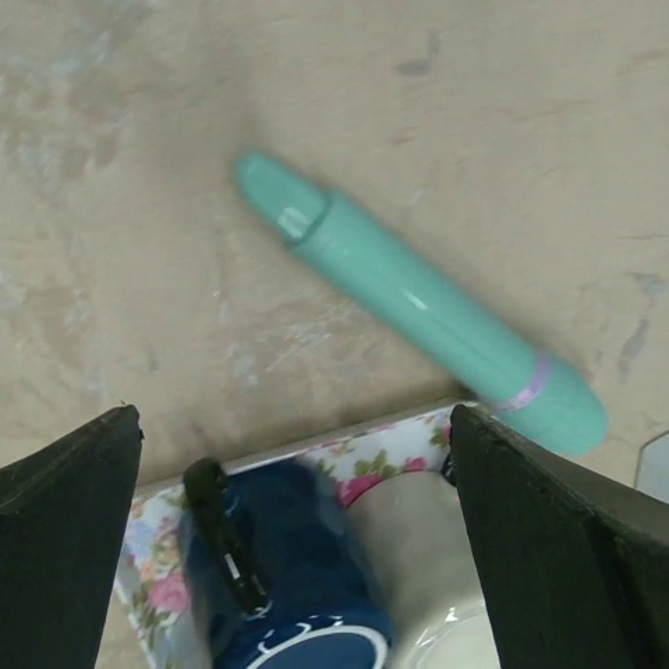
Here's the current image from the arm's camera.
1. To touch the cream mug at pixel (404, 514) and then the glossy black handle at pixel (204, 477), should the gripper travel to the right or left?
Left.
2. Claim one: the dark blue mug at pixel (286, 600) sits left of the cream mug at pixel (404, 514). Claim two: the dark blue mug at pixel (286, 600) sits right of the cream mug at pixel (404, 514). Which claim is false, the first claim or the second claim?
The second claim.
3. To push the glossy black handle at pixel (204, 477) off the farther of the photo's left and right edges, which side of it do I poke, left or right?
Left.
